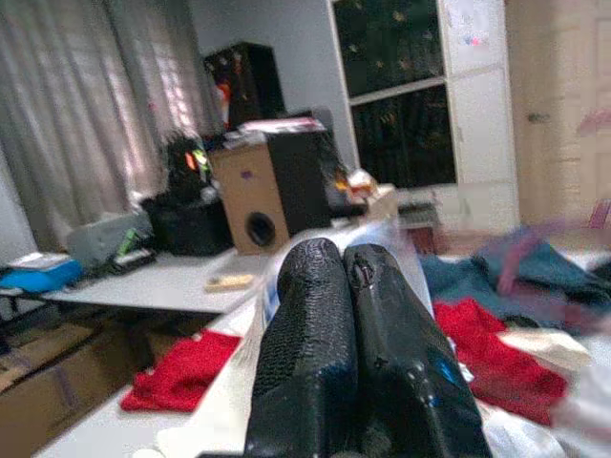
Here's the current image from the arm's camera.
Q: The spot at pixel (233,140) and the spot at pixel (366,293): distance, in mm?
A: Estimated: 1043mm.
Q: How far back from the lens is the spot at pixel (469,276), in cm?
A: That's 63.1cm.
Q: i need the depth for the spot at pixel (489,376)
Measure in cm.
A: I'd say 42.3cm.
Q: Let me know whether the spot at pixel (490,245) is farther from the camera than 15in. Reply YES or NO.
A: YES
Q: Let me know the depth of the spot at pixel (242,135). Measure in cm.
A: I'd say 105.1cm.
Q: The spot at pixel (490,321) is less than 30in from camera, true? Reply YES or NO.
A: YES
